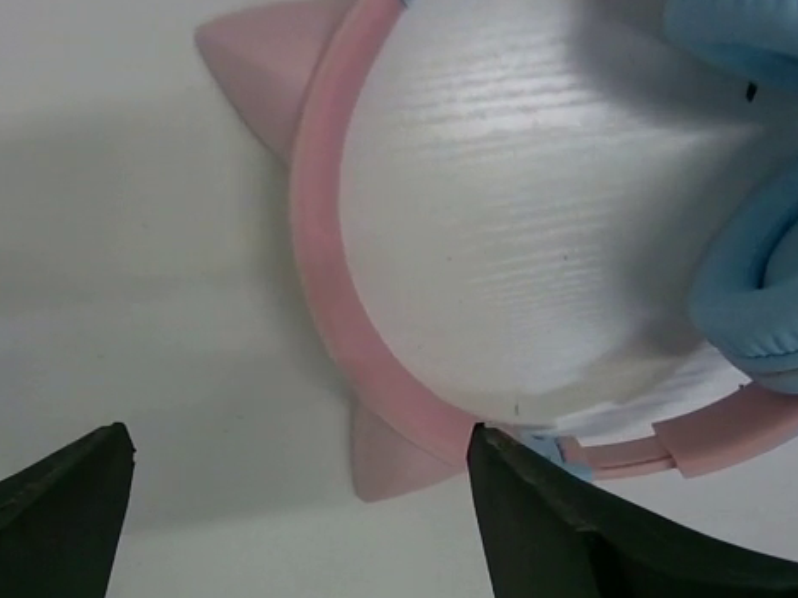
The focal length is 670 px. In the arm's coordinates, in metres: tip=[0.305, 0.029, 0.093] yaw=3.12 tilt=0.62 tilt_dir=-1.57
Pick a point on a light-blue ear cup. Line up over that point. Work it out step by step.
Light-blue ear cup: pixel (774, 16)
Spot straight below the gripper: (313, 347)
Gap right in the picture ≈ 0.108 m
Gap up in the picture ≈ 0.091 m
Picture right, in the arm's axes = (cos(yaw), sin(yaw)) = (cos(3.12), sin(3.12)) = (-1.000, 0.022)
Picture up, in the arm's axes = (-sin(yaw), cos(yaw)) = (-0.022, -1.000)
Move = gap right · picture right + gap up · picture up = 0.108 · (-1.000, 0.022) + 0.091 · (-0.022, -1.000) = (-0.110, -0.089) m
Target = tip + move = (0.305, 0.029) + (-0.110, -0.089) = (0.195, -0.060) m
Distance to move = √((-0.110)² + (-0.089)²) = 0.141 m
Lined up already (within 0.02 m)? 0.141 ≥ 0.02, so no
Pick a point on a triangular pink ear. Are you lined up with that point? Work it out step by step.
Triangular pink ear: pixel (263, 51)
Spot straight below the gripper: (313, 347)
Gap right in the picture ≈ -0.014 m
Gap up in the picture ≈ 0.096 m
Picture right, in the arm's axes = (cos(yaw), sin(yaw)) = (cos(3.12), sin(3.12)) = (-1.000, 0.022)
Picture up, in the arm's axes = (-sin(yaw), cos(yaw)) = (-0.022, -1.000)
Move = gap right · picture right + gap up · picture up = -0.014 · (-1.000, 0.022) + 0.096 · (-0.022, -1.000) = (0.012, -0.096) m
Target = tip + move = (0.305, 0.029) + (0.012, -0.096) = (0.317, -0.067) m
Distance to move = √(0.012² + (-0.096)²) = 0.097 m
Lined up (within 0.02 m)? 0.097 ≥ 0.02, so no
